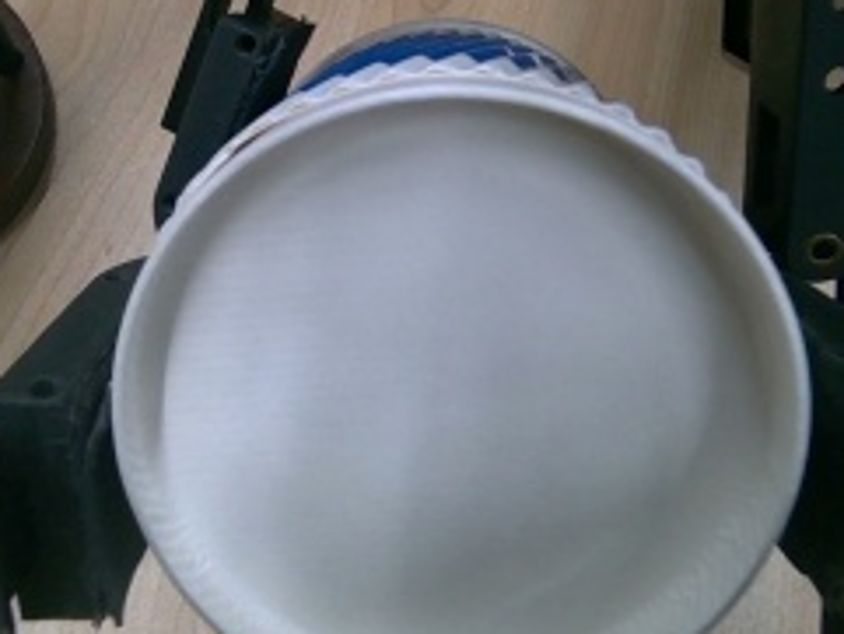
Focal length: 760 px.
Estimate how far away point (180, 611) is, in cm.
16.2
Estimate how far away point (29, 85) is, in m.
0.20
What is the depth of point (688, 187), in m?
0.06
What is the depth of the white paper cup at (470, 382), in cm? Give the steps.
Real span ≈ 5.9 cm
Edges: (224, 629), (692, 161)
Span in pixels = √((692 − 224)² + (629 − 161)²) = 662 px
Distance = focal length × real span / span in pixels = 760 × 5.9 / 662 = 6.8 cm
